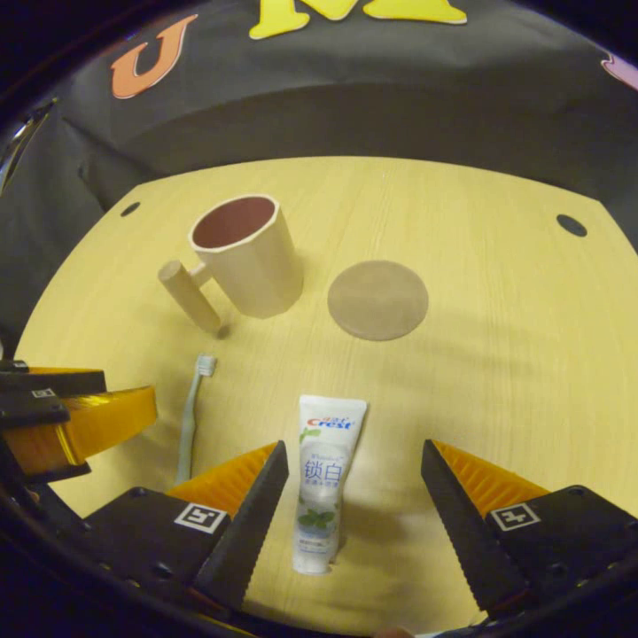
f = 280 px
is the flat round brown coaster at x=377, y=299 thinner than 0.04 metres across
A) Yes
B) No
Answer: B
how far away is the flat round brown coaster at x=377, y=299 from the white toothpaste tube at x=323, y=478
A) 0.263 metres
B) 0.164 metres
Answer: B
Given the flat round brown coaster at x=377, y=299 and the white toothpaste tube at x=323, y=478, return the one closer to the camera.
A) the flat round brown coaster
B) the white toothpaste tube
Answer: B
